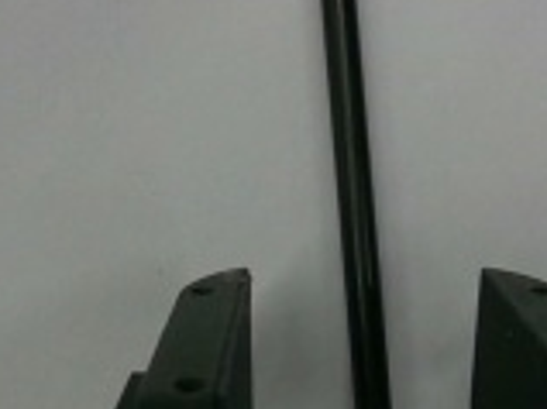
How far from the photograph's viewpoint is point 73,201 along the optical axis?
0.405 ft

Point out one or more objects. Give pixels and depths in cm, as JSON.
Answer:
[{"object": "pen", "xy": [356, 211], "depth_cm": 12.1}]

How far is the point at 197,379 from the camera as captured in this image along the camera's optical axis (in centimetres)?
7.3

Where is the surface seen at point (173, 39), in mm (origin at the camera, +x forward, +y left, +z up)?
(126, 16, 27)

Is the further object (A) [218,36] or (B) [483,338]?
(A) [218,36]

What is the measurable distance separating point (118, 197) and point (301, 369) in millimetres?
41

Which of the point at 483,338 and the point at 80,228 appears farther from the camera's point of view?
the point at 80,228

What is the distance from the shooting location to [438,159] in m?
0.12

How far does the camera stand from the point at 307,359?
0.390 feet

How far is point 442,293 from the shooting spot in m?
0.12

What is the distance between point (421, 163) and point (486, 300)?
0.120 feet

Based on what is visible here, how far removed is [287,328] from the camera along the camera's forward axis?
0.393 ft

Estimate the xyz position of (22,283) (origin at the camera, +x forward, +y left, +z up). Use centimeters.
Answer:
(12.2, 4.0, -1.3)

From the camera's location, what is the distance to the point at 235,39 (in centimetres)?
12.6

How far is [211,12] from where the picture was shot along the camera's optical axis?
127 millimetres

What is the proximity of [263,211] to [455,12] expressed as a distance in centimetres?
4.6
